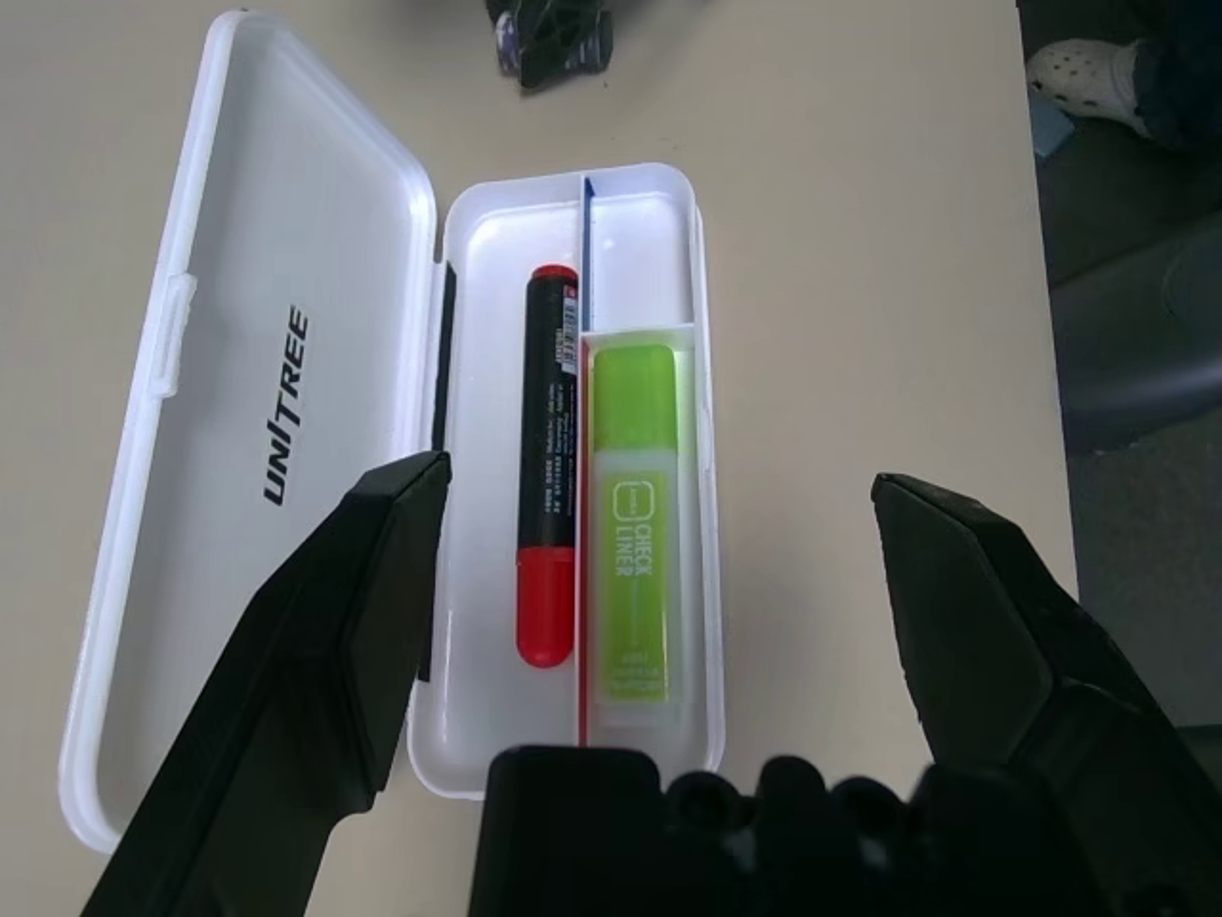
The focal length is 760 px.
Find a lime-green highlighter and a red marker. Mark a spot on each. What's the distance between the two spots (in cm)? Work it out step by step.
Lime-green highlighter: at (634, 434), depth ≈ 22.3 cm
Red marker: at (548, 381), depth ≈ 23.0 cm
Gap in the image plane ≈ 3.1 cm
Depth gap = 23.0 − 22.3 = 0.7 cm
Straight-line distance = √(gap in the image plane² + depth gap²) = √(3.1² + 0.7²) = 3.2 cm
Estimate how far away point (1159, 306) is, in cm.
35.6
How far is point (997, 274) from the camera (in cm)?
23.0
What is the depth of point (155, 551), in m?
0.156
